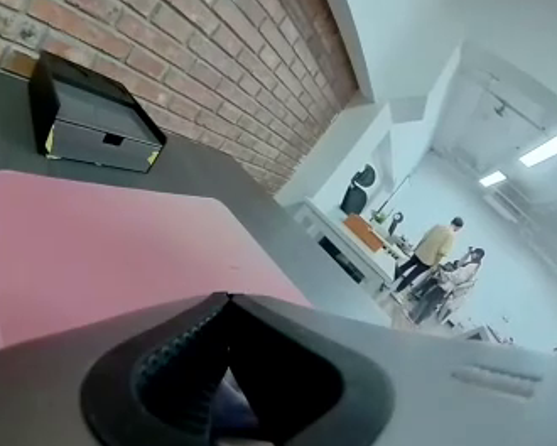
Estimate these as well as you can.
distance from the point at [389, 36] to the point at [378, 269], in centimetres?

About 106.3 centimetres, straight-line.

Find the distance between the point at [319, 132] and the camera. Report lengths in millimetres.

It's about 1411 millimetres away.

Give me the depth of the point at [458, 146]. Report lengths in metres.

The point at [458, 146] sits about 4.569 metres away.

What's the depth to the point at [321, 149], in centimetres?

I'd estimate 147.0 centimetres.

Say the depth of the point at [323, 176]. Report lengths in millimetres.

About 1473 millimetres.

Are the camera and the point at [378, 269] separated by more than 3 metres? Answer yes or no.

No.

